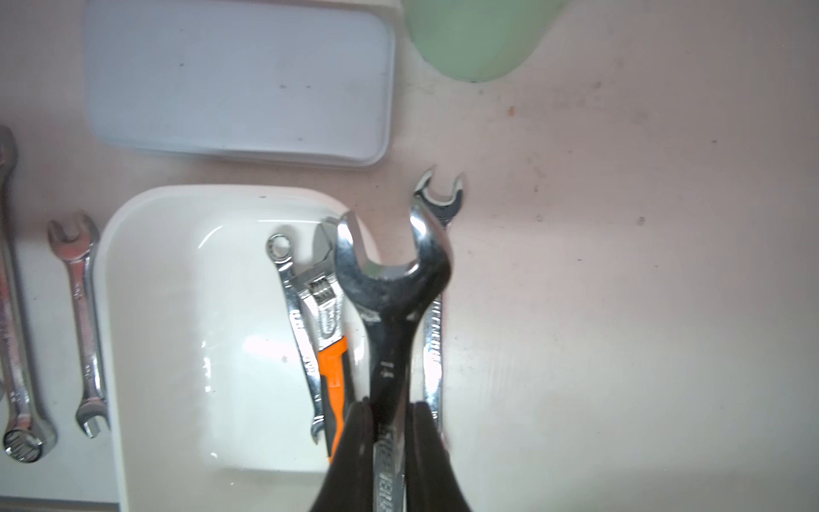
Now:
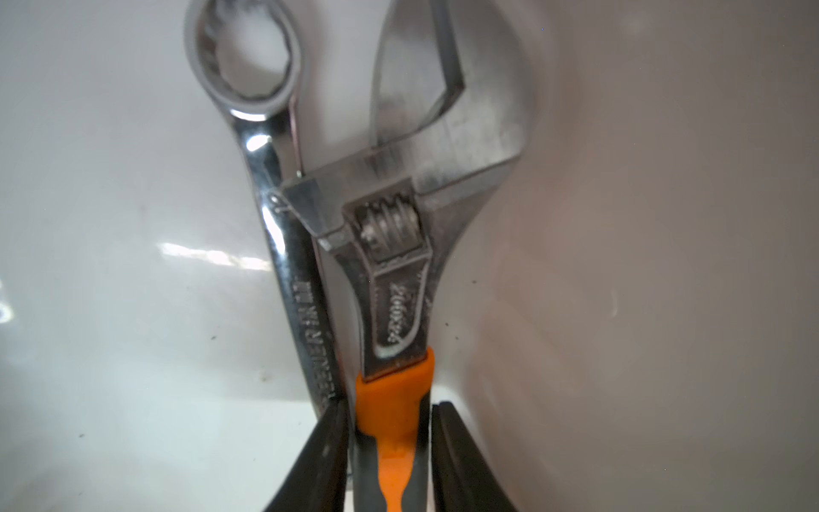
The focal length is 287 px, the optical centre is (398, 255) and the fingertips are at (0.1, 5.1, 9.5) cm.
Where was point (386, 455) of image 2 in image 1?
[332, 385]
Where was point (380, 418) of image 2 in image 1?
[327, 367]
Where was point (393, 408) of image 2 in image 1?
[331, 361]
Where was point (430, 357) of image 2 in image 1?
[344, 339]
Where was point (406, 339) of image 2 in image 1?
[334, 333]
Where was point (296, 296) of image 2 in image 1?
[293, 315]
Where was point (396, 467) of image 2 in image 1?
[337, 392]
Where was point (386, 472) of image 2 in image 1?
[333, 395]
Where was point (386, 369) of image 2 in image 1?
[327, 345]
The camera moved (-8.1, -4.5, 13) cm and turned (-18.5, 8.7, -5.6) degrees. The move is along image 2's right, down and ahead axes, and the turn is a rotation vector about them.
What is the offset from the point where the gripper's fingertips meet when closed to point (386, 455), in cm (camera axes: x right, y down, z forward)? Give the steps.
Match in image 1: (332, 385)
Lens distortion: small
Corrected for the turn = (332, 385) rotated by (18.5, -8.7, 5.6) degrees = (284, 279)
Disparity in y = 279 - 455 = -176 px
Pixels from centre = 279 - 255 = 24 px
Depth = (focal length * move down - pixels from centre * move ahead) / disparity = (287 * (-4.5) - 24 * 13) / (-176) = (-1291.5 - 312) / (-176) = -1603.5 / (-176) = 9.1 cm
Right of the camera ≈ -0.4 cm
Down from the camera ≈ 5.9 cm
Offset = (right, down, depth) - fingertips = (-0.4, 5.9, 9.1) - (0.1, 5.1, 9.5) = (-0.5, 0.8, -0.4) cm
Would the fingertips close on that exact spot? yes
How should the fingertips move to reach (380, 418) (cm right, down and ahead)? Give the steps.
Match in image 1: (327, 367)
Lens distortion: small
Corrected for the turn = (327, 367) rotated by (18.5, -8.7, 5.6) degrees = (279, 263)
Disparity in y = 263 - 418 = -155 px
Pixels from centre = 263 - 255 = 8 px
Depth = (focal length * move down - pixels from centre * move ahead) / disparity = (287 * (-4.5) - 8 * 13) / (-155) = (-1291.5 - 104) / (-155) = -1395.5 / (-155) = 9.0 cm
Right of the camera ≈ -0.6 cm
Down from the camera ≈ 4.8 cm
Offset = (right, down, depth) - fingertips = (-0.6, 4.8, 9.0) - (0.1, 5.1, 9.5) = (-0.7, -0.3, -0.5) cm
Would the fingertips close on that exact spot? yes
